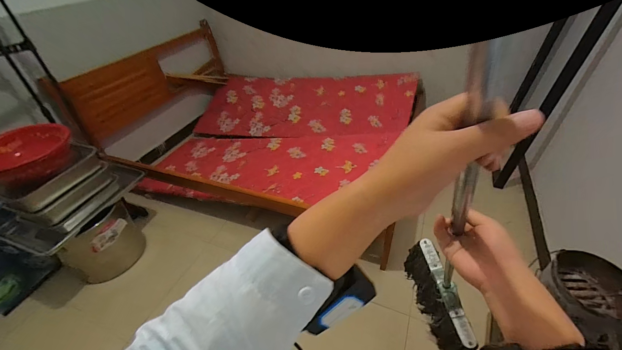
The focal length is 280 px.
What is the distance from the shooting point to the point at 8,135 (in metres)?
1.143

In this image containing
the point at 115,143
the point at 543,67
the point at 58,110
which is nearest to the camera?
the point at 58,110

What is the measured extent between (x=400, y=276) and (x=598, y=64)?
137.4 centimetres

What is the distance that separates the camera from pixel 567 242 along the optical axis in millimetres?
1323

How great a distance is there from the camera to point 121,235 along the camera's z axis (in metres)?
1.365

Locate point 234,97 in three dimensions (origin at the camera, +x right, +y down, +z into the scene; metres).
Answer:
(-0.657, -0.670, 2.397)

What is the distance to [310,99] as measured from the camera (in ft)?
7.013

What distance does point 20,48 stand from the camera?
1356 mm

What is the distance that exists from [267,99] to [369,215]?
219.6cm

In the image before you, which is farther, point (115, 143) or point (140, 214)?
point (115, 143)

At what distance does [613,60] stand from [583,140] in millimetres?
372

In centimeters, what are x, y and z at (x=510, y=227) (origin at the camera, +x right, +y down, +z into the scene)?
(114.4, 30.0, 159.3)

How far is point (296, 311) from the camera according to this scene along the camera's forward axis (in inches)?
8.00

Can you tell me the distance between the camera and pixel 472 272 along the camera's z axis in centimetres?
32.6

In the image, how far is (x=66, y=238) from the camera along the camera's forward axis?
1156 millimetres

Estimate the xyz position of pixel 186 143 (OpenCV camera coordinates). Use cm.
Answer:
(-95.4, -24.5, 213.9)

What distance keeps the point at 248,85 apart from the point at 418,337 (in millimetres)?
2116

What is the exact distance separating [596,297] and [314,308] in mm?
1112

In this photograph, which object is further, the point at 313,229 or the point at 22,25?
the point at 22,25

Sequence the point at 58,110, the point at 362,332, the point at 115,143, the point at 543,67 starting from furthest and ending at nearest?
the point at 115,143 → the point at 543,67 → the point at 58,110 → the point at 362,332

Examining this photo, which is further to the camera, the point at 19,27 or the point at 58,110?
the point at 58,110

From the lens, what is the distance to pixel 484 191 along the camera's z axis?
184.0cm

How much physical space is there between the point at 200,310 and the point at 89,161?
1.432 metres
